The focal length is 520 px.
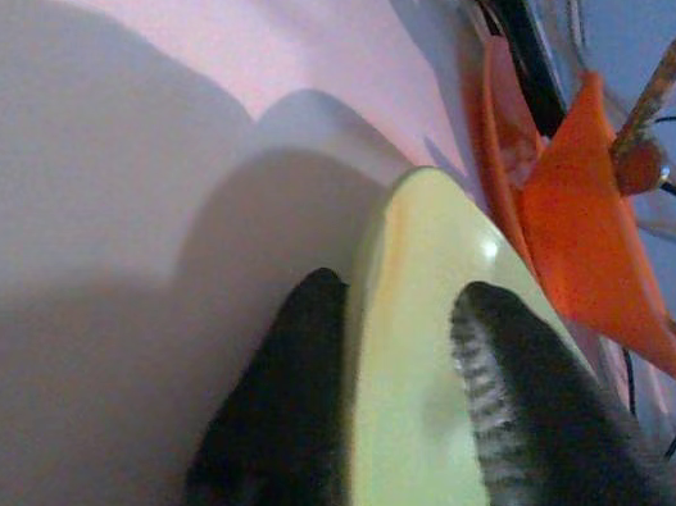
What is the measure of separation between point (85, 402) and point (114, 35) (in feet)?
0.196

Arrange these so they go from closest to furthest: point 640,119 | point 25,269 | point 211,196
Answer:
point 25,269 < point 211,196 < point 640,119

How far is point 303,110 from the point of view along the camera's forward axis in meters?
0.133

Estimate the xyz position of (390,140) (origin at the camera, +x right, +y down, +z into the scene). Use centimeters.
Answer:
(1.8, -3.8, 17.6)

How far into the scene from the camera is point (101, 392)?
2.76 inches

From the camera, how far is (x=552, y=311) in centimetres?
21.0

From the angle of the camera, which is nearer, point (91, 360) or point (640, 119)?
point (91, 360)

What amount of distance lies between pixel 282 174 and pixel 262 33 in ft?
0.121

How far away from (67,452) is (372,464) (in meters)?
0.061

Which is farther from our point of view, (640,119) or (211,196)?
(640,119)

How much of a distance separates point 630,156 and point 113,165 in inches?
8.29

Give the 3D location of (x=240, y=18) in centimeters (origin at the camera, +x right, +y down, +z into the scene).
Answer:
(-2.2, -5.3, 12.1)

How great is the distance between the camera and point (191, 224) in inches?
3.55

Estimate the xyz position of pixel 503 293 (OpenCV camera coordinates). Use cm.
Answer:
(3.0, 0.8, 9.3)

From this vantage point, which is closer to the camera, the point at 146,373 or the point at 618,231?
the point at 146,373

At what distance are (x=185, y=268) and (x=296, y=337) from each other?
0.080 ft

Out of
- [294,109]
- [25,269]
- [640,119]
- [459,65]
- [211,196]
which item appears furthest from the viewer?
[459,65]

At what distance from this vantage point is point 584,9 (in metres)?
0.437

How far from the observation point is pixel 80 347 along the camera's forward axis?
0.070m

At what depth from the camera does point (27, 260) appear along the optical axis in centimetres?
6.8

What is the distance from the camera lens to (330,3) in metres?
0.163

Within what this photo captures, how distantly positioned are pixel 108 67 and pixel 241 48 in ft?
0.127

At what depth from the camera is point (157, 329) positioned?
79 mm
